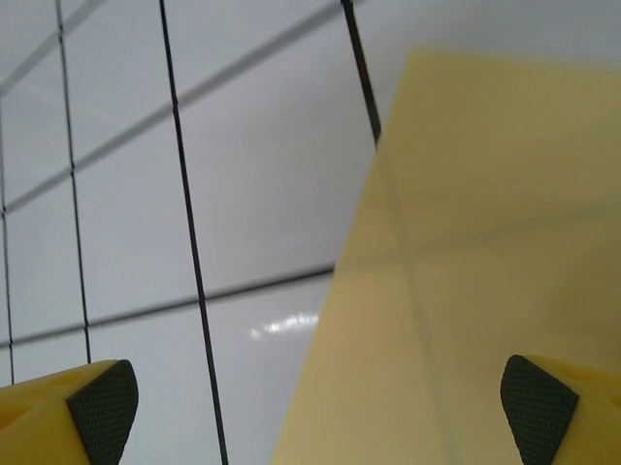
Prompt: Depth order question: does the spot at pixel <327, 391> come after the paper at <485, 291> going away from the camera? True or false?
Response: True.

